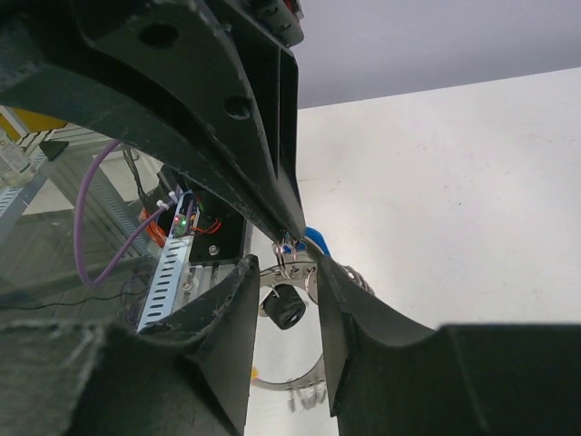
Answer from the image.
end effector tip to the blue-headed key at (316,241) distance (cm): 2.6
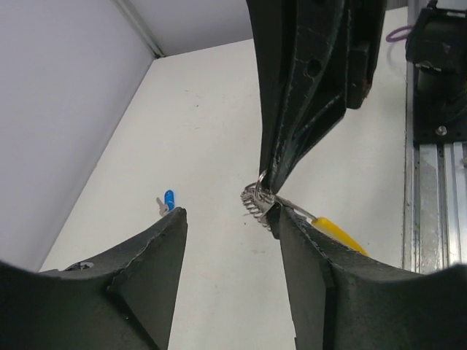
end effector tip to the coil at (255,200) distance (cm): 5.4
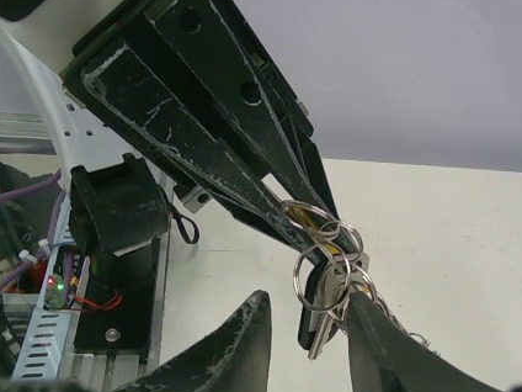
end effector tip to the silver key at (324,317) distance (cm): 4.2
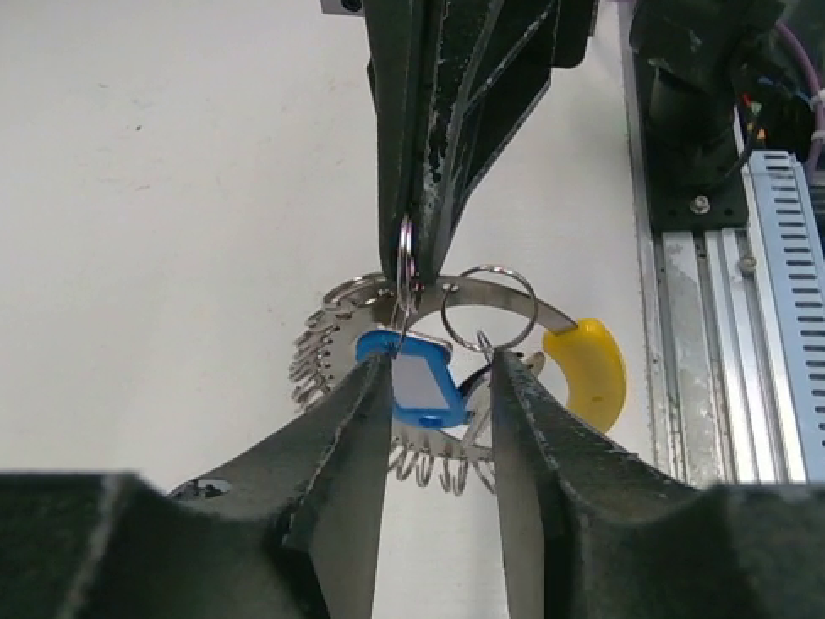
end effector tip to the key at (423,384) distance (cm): 2.6
